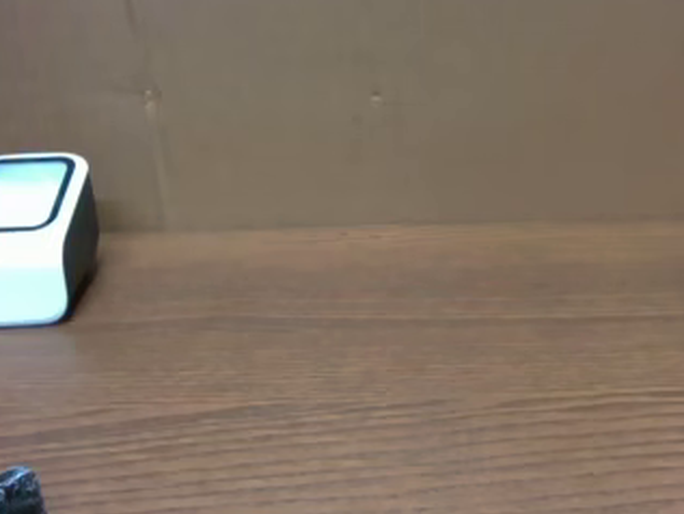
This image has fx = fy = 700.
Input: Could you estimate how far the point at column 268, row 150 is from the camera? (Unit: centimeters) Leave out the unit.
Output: 62.5
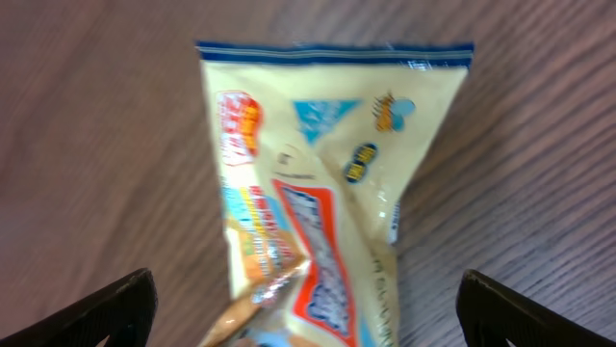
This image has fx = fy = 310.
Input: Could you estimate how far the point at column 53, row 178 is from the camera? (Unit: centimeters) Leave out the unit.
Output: 23.8
